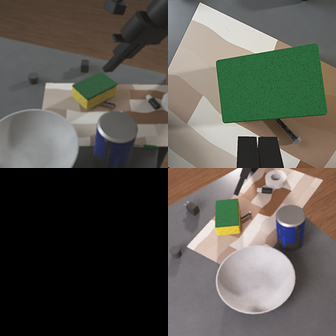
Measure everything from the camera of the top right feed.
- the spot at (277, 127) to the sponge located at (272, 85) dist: 6.4 cm
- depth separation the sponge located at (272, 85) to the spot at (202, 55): 6.1 cm
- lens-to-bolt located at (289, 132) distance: 22.1 cm
